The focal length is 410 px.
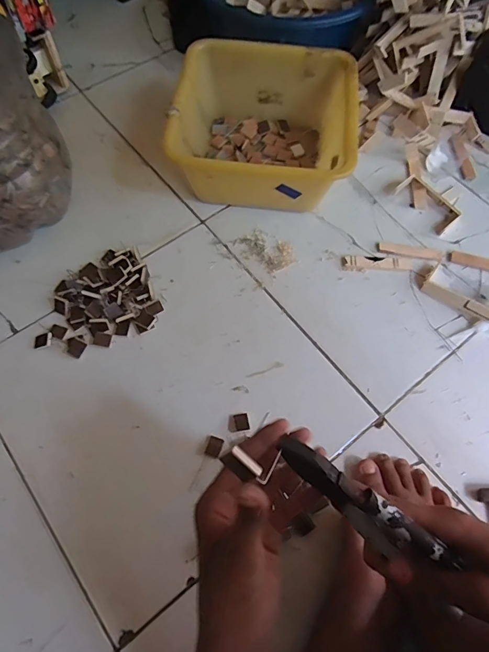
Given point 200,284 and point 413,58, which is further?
point 413,58

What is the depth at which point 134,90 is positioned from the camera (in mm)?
793

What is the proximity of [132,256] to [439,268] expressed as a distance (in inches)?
18.18

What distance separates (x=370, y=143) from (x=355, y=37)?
25.5cm

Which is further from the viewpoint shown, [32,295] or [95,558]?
[32,295]

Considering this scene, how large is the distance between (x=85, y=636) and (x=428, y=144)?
0.816 metres

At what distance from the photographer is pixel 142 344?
570 mm

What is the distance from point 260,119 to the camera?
2.452 ft

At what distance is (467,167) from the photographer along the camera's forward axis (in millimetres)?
708

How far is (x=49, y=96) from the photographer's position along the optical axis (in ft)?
2.415

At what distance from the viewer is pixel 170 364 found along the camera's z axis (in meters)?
0.561

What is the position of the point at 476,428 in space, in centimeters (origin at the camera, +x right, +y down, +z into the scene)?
(30.2, 13.4, 53.9)

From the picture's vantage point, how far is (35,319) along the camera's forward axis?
1.907ft

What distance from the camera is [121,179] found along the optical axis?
0.693 m

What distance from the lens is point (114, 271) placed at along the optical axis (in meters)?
0.592

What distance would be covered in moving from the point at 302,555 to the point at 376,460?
0.463 feet

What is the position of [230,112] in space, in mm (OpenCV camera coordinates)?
(-26, -386, 749)

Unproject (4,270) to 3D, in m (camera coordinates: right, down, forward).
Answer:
(-0.355, -0.083, 0.614)

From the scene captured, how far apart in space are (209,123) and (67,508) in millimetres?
641

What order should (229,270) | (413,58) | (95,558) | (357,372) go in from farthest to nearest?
(413,58) > (229,270) > (357,372) > (95,558)

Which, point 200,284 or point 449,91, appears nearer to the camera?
point 200,284

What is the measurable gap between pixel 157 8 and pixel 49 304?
723 mm

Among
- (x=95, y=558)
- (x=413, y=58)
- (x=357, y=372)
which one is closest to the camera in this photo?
(x=95, y=558)
